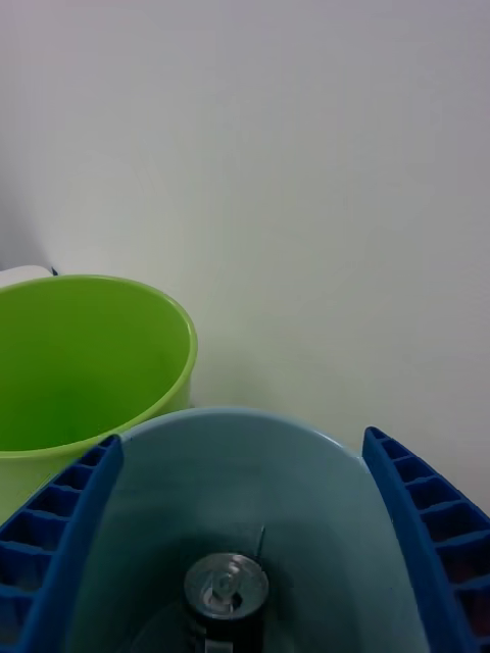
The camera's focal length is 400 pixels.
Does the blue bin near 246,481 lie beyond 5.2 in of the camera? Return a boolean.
True
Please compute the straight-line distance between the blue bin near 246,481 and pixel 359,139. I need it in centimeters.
22.0 cm.
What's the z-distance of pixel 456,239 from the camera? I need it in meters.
0.225 m.
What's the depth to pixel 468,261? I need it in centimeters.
22.4 cm.
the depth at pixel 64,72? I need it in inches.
18.5 in.
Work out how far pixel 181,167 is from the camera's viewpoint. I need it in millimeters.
379 mm.
